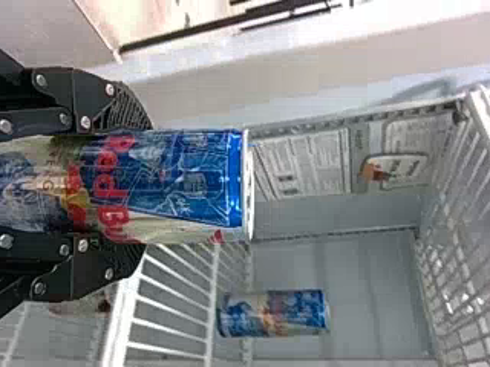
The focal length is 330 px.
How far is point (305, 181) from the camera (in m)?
0.427
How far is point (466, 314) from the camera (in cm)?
37.2
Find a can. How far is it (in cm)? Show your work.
Pixel: (271, 314)
Endpoints: (217, 316), (327, 311)
Apparent span = √((327 - 217)² + (316 - 311)²) = 110 px
Real span ≈ 13.0 cm
Depth = focal length · real span / apparent span = 330 · 13.0 / 110 = 39.0 cm
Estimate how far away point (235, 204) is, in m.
0.136
